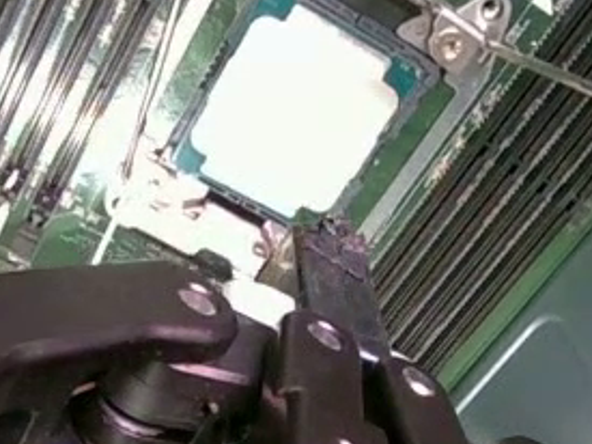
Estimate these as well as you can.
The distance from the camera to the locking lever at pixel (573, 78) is 22.6 centimetres.
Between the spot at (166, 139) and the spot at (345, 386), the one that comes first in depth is the spot at (345, 386).
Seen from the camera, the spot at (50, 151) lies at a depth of 22.9 centimetres.
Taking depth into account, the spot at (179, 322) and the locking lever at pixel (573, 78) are 15.4 centimetres apart.
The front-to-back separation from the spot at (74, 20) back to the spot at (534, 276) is 3.8 centimetres.
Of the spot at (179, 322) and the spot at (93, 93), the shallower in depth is the spot at (179, 322).
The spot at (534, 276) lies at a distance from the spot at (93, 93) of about 13.5 centimetres.
